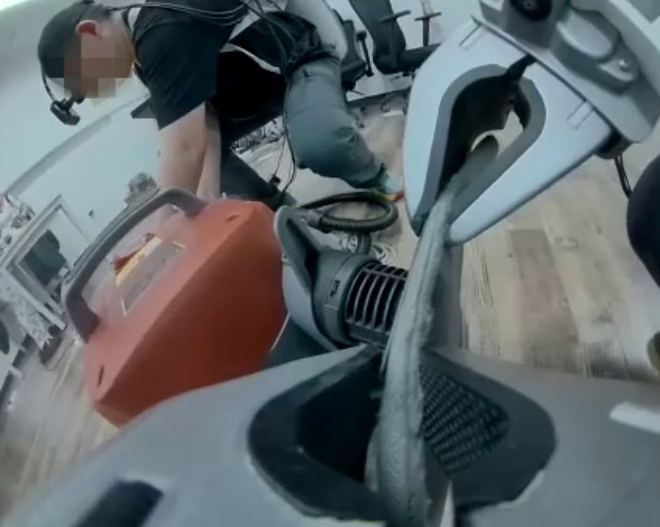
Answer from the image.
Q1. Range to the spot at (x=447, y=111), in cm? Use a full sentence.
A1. From where the picture was taken, the spot at (x=447, y=111) is about 9.2 centimeters away.

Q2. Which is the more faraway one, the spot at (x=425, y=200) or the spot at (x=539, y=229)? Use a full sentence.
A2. Of the spot at (x=425, y=200) and the spot at (x=539, y=229), the more remote from the camera is the spot at (x=539, y=229).

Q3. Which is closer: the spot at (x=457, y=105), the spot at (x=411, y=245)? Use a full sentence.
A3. Of the spot at (x=457, y=105) and the spot at (x=411, y=245), the camera is closer to the spot at (x=457, y=105).

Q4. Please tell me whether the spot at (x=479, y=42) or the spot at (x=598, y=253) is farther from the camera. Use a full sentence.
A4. Between the spot at (x=479, y=42) and the spot at (x=598, y=253), the greater distance from the camera belongs to the spot at (x=598, y=253).

